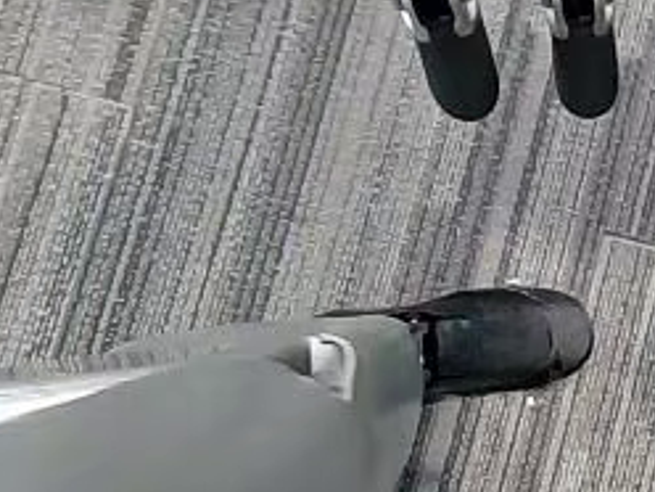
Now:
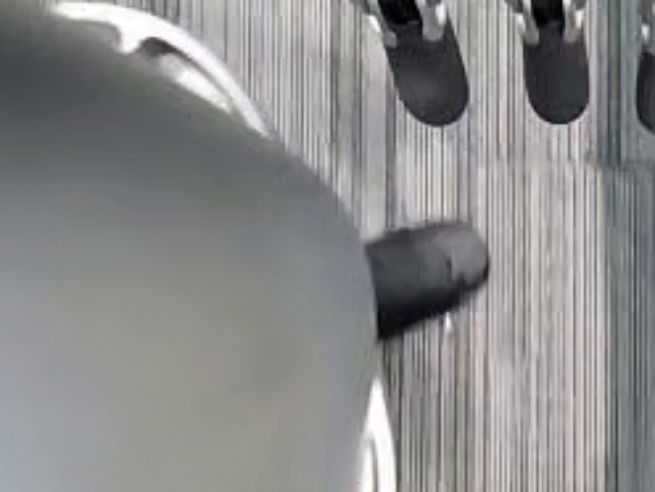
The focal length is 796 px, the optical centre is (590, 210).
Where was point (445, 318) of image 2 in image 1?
[531, 393]
